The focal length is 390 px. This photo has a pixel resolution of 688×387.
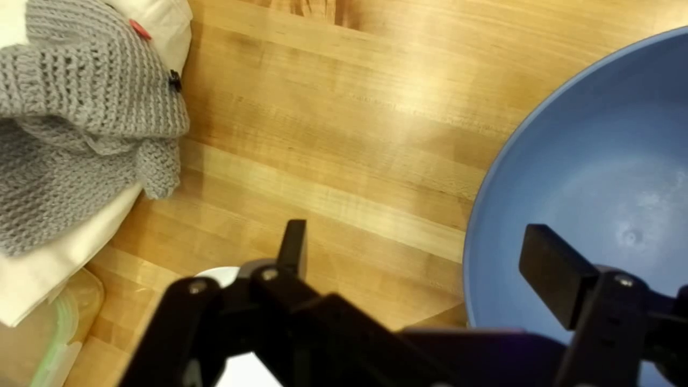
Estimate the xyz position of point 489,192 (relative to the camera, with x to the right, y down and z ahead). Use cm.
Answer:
(8.7, 0.0, 23.8)

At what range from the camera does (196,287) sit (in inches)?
4.04

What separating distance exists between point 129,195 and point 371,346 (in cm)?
33.1

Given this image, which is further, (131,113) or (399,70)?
(399,70)

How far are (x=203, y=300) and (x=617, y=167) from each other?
303 millimetres

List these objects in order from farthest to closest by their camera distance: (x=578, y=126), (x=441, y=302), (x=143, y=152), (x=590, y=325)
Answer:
1. (x=441, y=302)
2. (x=143, y=152)
3. (x=578, y=126)
4. (x=590, y=325)

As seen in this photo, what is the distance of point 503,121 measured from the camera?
0.302m

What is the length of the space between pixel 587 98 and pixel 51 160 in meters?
0.387

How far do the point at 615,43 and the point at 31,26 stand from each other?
1.340 feet

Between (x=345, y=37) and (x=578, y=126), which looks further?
(x=345, y=37)

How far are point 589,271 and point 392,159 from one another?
0.209m

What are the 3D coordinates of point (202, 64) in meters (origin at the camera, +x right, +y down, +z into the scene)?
(-0.127, -0.115, 0.352)

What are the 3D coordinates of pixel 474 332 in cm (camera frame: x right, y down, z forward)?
(3.1, 3.4, 9.6)

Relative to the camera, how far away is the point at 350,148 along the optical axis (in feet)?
1.086

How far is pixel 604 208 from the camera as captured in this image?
0.958 feet

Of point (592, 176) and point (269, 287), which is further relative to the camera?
point (592, 176)

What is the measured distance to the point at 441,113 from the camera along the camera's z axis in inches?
12.25

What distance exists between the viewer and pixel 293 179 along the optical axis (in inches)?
13.61

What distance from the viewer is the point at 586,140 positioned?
282 millimetres

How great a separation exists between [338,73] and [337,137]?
0.053 m

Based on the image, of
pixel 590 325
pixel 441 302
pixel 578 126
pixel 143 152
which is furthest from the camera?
pixel 441 302

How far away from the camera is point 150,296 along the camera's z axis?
396 mm

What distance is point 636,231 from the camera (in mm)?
289
